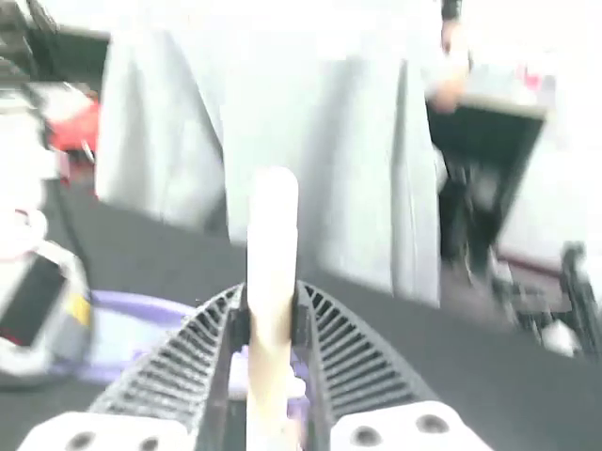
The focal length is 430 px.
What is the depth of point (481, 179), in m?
1.285
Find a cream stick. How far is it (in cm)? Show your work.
Position in the image: (264, 282)
Edges: (249, 308), (291, 309)
Apparent size = sqrt((291 - 249)**2 + (309 - 308)**2) = 42 px
Real size ~ 1.2 cm
Distance = focal length * real size / apparent size = 430 * 1.2 / 42 = 12.3 cm
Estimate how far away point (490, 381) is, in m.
0.388
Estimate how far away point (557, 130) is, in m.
1.314
